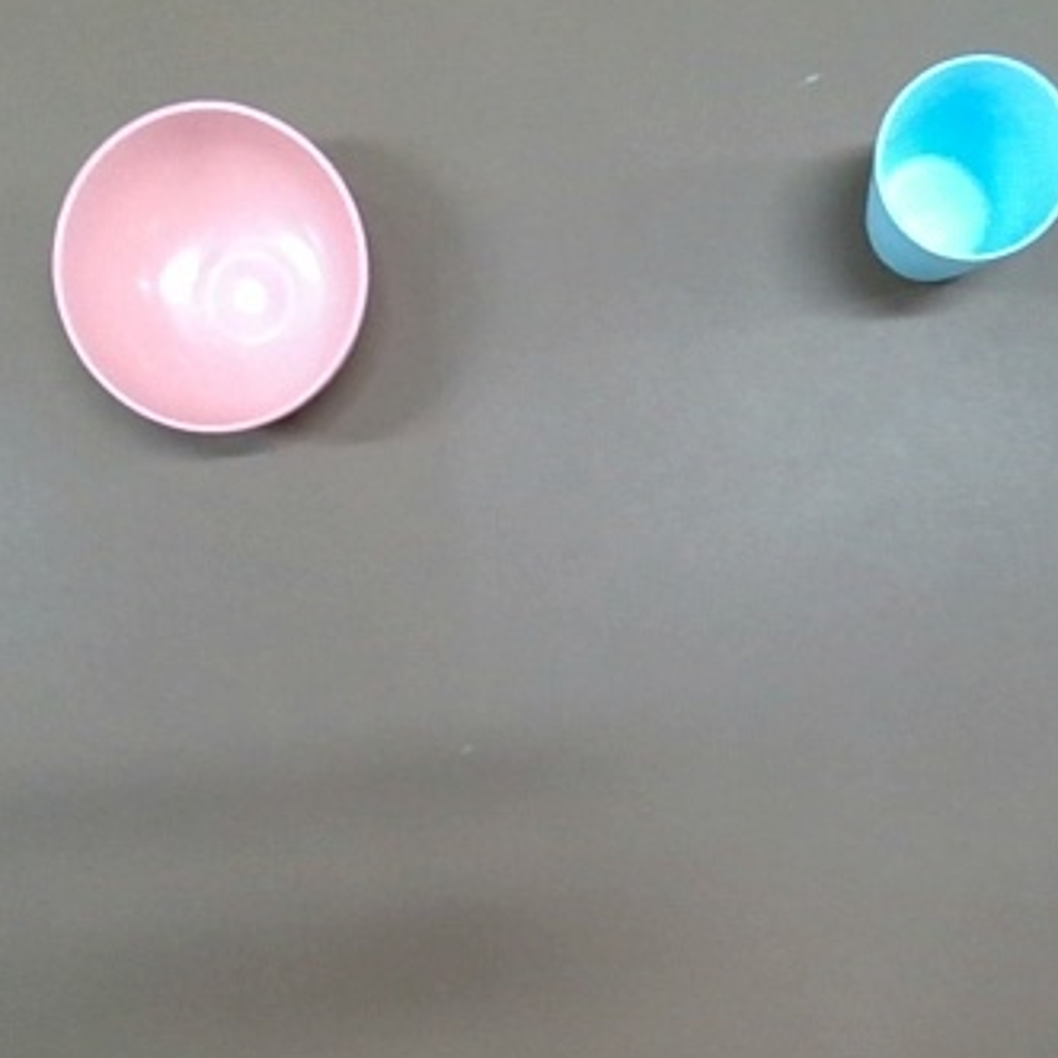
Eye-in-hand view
### Turning the image 90 degrees counterclockwise, in which half would the sky-blue cup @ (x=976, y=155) land, bottom or top?
Top

### To tow the sky-blue cup toward the nearer side edge of the picture, do you pull it left?
No

